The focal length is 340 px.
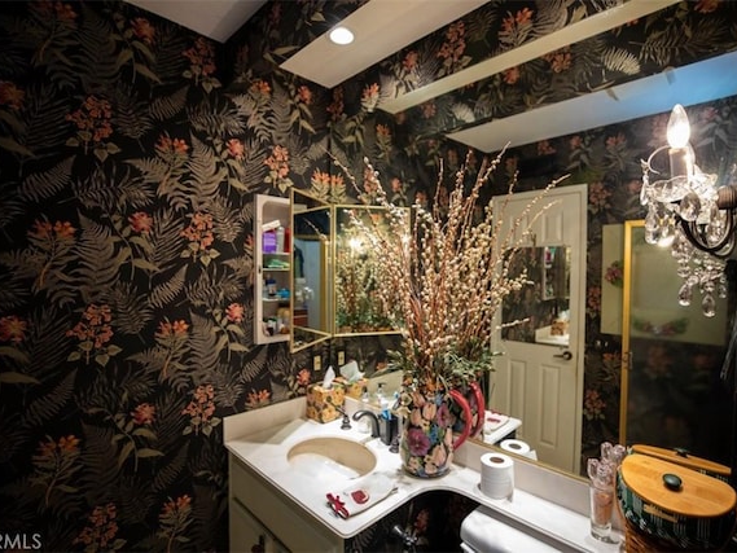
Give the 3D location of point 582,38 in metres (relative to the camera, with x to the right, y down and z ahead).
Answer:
(0.68, -0.76, 1.08)

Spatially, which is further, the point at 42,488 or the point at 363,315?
the point at 363,315

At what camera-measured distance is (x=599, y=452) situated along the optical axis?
101 centimetres

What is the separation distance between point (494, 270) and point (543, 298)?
0.62 feet

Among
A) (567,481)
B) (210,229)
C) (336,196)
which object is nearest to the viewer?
(567,481)

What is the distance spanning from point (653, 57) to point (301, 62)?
131 centimetres

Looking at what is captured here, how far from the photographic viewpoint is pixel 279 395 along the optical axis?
1.63 meters

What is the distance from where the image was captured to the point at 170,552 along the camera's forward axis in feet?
4.38

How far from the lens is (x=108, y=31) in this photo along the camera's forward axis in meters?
1.22

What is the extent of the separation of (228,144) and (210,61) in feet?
1.10

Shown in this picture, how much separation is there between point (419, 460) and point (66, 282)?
4.27ft

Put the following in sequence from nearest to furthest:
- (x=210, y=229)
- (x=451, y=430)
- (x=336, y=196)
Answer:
(x=451, y=430)
(x=210, y=229)
(x=336, y=196)

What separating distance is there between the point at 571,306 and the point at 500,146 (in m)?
0.62

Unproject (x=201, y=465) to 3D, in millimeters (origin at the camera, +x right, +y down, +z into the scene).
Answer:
(-677, 770, 1419)

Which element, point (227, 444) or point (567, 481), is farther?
point (227, 444)

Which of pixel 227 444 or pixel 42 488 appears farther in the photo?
pixel 227 444

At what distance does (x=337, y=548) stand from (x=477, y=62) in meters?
1.59

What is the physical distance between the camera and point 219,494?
4.79 ft

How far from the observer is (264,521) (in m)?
1.26

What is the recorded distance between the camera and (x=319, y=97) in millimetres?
1757

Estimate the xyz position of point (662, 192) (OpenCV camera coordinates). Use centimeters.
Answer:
(69, -20, 79)

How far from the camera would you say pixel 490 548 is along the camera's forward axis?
3.11 ft

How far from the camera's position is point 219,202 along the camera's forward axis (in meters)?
1.45
